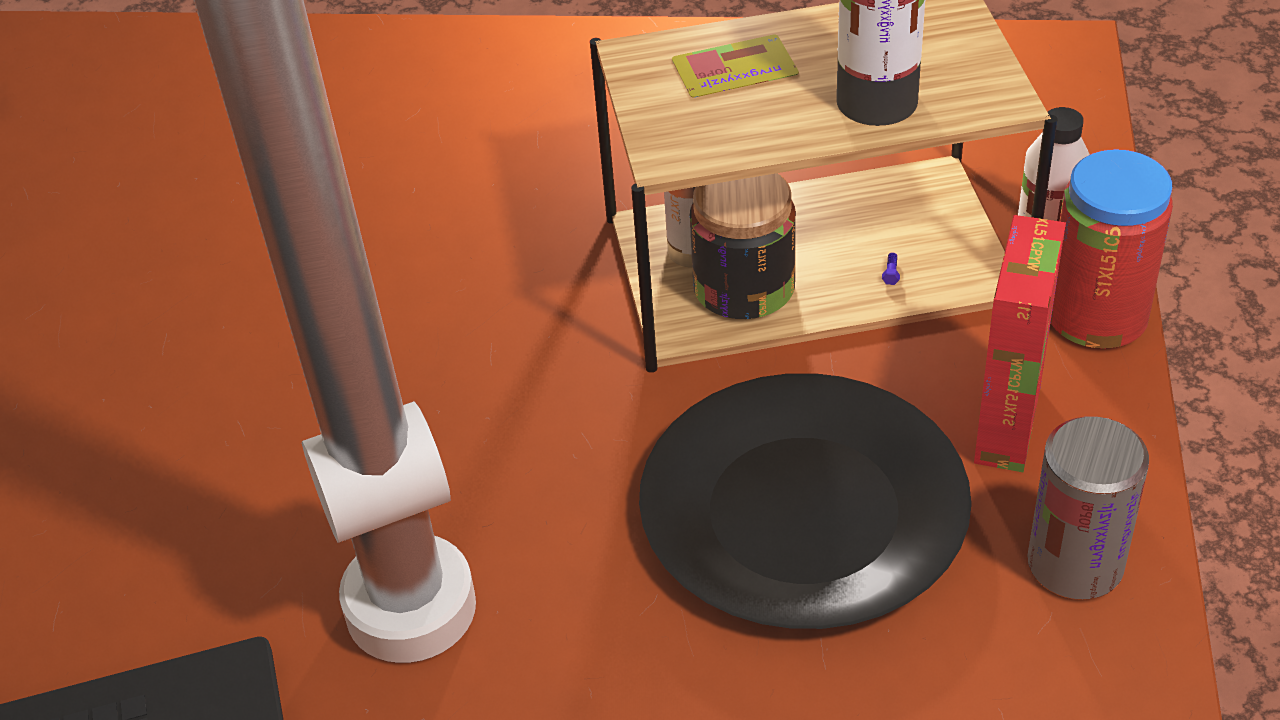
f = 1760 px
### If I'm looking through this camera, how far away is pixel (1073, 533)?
3.8 ft

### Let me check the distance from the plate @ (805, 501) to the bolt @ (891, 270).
0.8 ft

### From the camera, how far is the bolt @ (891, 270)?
4.6 ft

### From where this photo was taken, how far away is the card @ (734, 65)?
4.4 ft

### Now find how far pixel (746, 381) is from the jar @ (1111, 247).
0.9 ft

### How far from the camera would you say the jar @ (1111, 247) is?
4.2 ft

